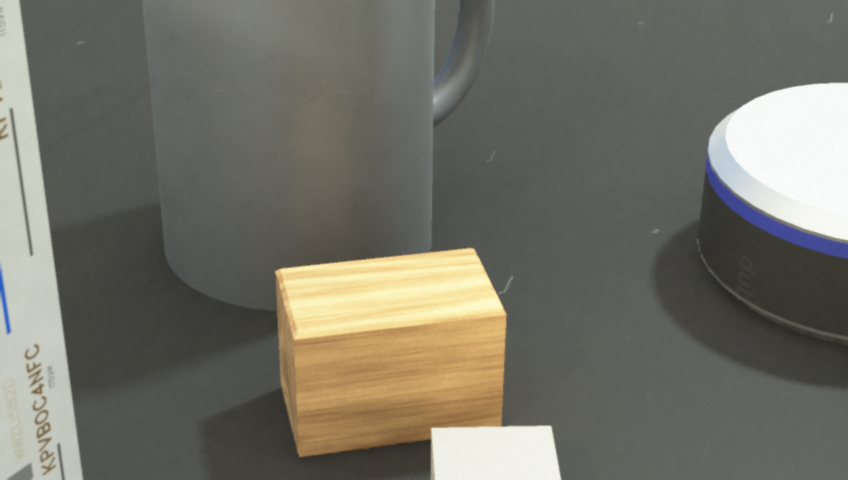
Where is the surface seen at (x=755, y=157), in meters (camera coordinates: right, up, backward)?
(0.082, 0.020, -0.381)

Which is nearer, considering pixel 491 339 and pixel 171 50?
pixel 491 339

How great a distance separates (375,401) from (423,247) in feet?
0.261

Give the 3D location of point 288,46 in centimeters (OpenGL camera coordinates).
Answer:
(-3.1, 4.4, -34.6)

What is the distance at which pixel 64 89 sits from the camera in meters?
0.493

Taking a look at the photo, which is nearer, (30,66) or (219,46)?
(219,46)

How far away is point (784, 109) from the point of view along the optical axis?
0.405 metres

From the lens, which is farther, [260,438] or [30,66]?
[30,66]

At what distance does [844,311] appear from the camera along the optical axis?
1.193 feet

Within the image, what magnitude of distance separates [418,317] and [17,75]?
0.133 meters

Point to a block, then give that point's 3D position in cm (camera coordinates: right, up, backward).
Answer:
(389, 350), at (-0.7, -2.3, -32.3)

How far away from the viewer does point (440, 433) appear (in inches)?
12.51

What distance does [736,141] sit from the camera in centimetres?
38.8

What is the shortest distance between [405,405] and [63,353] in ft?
0.374

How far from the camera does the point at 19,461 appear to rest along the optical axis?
0.753ft

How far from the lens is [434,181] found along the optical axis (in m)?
0.442

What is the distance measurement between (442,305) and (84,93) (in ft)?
0.682

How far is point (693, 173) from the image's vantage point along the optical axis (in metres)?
0.448
